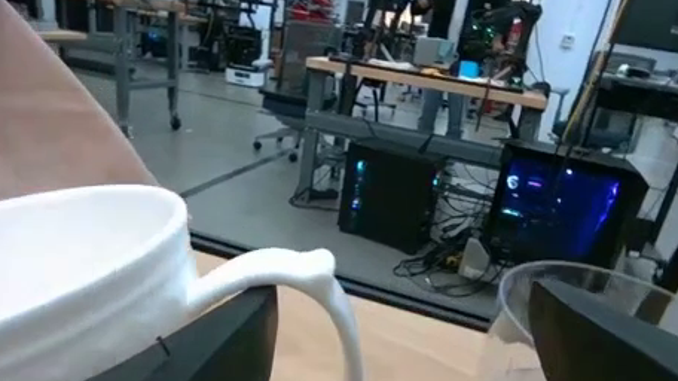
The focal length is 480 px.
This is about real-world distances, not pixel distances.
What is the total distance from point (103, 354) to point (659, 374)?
0.088 metres

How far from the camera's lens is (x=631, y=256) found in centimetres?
217.8

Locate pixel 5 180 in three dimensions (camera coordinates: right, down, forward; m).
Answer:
(-0.203, -0.006, 0.298)

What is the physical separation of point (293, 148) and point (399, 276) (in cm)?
190.2

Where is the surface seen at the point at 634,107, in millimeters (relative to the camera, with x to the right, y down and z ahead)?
(1461, -408, 2336)

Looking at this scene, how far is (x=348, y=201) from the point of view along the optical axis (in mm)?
2468

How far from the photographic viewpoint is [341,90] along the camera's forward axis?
2.656m

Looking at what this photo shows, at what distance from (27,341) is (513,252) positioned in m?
2.157

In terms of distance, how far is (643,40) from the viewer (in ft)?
7.166

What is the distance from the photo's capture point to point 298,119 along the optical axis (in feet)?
10.610

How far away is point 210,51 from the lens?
18.225 feet

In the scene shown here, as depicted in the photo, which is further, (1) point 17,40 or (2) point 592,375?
(1) point 17,40

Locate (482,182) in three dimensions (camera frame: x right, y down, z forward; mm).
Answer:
(798, -43, 2647)

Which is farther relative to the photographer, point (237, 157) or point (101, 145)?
point (237, 157)

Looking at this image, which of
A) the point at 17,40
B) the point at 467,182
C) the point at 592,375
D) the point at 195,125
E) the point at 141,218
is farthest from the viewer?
the point at 195,125

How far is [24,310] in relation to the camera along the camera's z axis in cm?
7.5

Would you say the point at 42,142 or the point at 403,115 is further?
the point at 403,115

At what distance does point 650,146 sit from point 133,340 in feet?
12.191

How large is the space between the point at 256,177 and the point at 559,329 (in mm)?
3049

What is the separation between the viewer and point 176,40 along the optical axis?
11.857ft

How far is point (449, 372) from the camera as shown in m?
0.229

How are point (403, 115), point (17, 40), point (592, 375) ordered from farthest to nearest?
1. point (403, 115)
2. point (17, 40)
3. point (592, 375)

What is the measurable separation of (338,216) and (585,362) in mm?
2591
